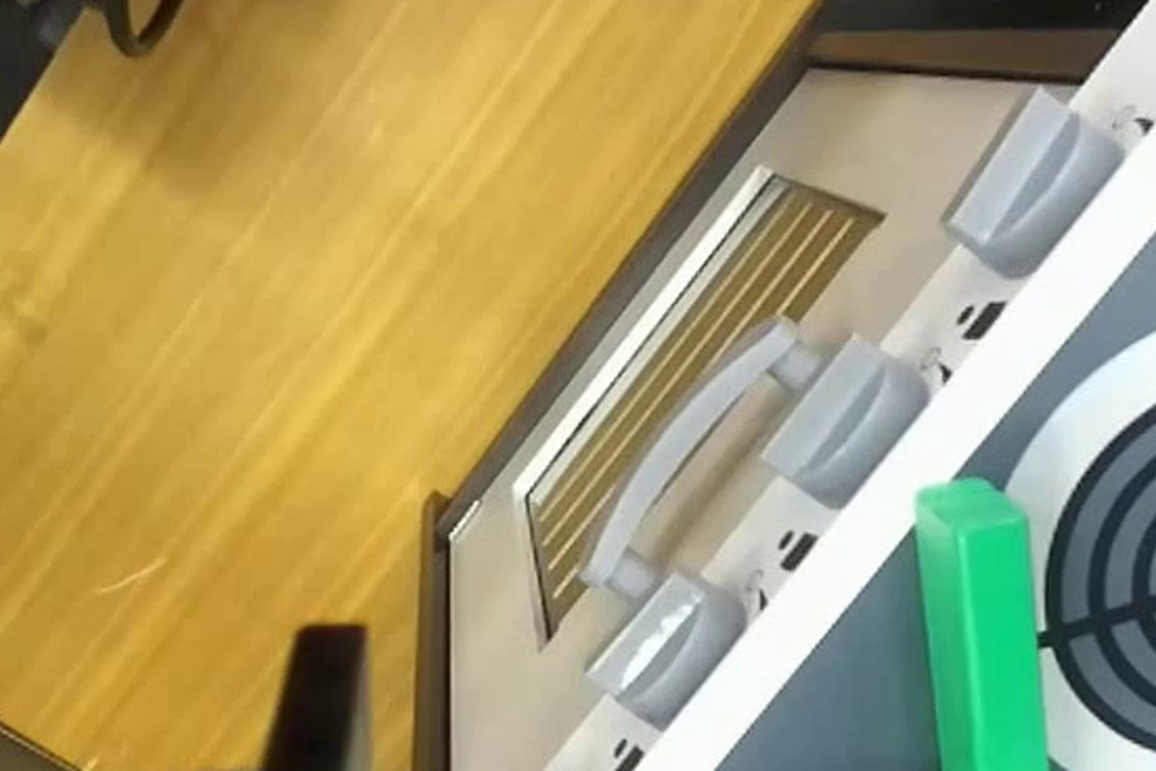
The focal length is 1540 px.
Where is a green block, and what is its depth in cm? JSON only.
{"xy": [979, 606], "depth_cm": 31.1}
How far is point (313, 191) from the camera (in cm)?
81.5
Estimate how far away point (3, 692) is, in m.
0.89
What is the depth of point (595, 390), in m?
0.72
